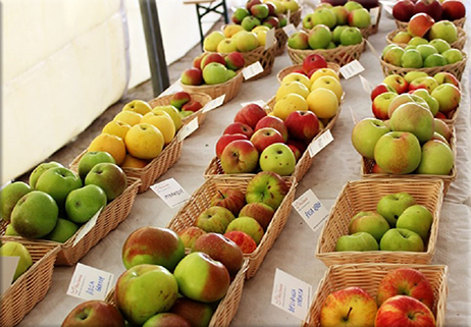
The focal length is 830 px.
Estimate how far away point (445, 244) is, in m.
1.46
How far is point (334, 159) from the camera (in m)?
1.84
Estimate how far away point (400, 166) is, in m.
1.53
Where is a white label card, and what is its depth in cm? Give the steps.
Pixel: (292, 294)
Edge pixels: (275, 272), (306, 314)
Span in pixels = √((306 − 275)² + (314 − 272)²) = 52 px
Physical span ≈ 8.1 cm
Depth = focal length × physical span / span in pixels = 830 × 8.1 / 52 = 129.3 cm
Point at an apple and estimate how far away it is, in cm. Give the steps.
Pixel: (145, 292)
Edge pixels: (117, 307), (174, 277)
Span in pixels = √((174 − 117)² + (307 − 277)²) = 64 px
Physical span ≈ 9.0 cm
Depth = focal length × physical span / span in pixels = 830 × 9.0 / 64 = 116.7 cm
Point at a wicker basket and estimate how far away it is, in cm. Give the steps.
Pixel: (369, 202)
Edge pixels: (317, 242), (442, 196)
Span in pixels = √((442 − 317)² + (242 − 196)²) = 133 px
Physical span ≈ 24.3 cm
Depth = focal length × physical span / span in pixels = 830 × 24.3 / 133 = 151.6 cm
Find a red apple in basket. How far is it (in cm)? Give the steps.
Pixel: (94, 315)
Edge pixels: (65, 317), (121, 315)
Span in pixels = √((121 − 65)² + (317 − 315)²) = 56 px
Physical span ≈ 7.8 cm
Depth = focal length × physical span / span in pixels = 830 × 7.8 / 56 = 115.6 cm
